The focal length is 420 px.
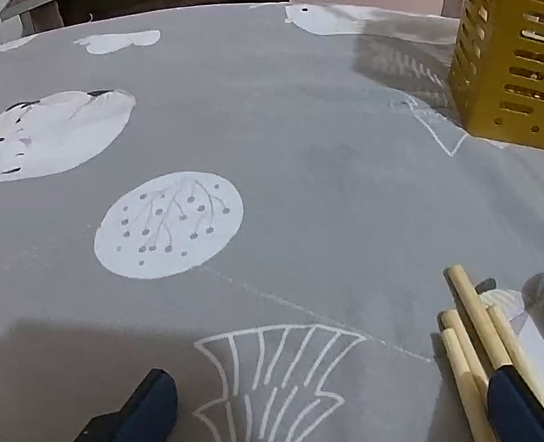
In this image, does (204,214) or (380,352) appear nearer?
(380,352)

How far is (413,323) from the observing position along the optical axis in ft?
0.43

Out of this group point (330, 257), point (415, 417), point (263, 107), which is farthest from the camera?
point (263, 107)

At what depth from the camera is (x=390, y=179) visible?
17.9 cm

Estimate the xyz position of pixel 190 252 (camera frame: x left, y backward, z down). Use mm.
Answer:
(30, -155, 11)

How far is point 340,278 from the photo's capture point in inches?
5.66

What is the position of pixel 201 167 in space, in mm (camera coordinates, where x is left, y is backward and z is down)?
(32, -190, -24)

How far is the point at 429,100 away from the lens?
22.5 centimetres

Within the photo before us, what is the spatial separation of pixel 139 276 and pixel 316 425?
0.08 metres

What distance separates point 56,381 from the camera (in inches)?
4.74

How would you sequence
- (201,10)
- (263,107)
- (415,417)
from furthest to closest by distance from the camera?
(201,10), (263,107), (415,417)

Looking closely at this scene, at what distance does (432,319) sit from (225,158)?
11.5cm

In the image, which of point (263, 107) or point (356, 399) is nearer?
point (356, 399)

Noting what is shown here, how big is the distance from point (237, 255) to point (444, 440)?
0.10 m

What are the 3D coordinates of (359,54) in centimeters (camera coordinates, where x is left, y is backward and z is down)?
(-5.6, -26.6, -11.4)

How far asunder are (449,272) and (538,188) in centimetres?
7.9

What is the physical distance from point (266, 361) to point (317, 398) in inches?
0.77

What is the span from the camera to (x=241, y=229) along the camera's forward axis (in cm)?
16.2

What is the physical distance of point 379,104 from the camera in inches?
8.71

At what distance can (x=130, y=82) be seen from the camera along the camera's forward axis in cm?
25.8

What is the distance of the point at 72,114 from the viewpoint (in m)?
0.23

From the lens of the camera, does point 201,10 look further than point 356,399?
Yes

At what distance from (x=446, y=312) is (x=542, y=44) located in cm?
14.2
